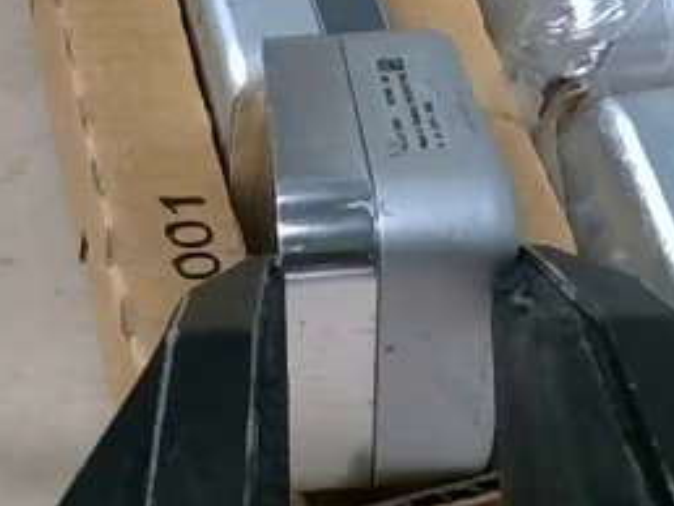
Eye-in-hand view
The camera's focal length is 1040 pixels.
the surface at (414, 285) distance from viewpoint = 9.9 cm
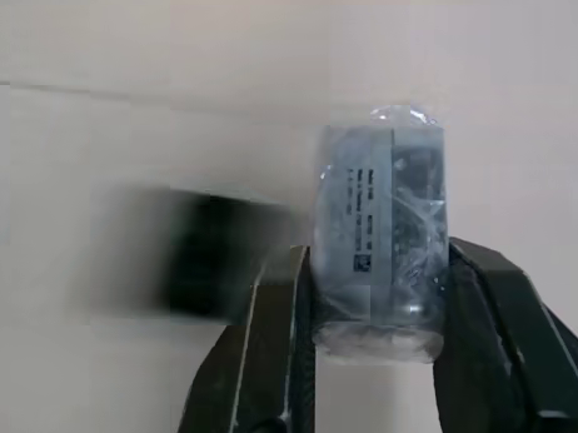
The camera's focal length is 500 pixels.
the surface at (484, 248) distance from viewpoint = 8.3 cm
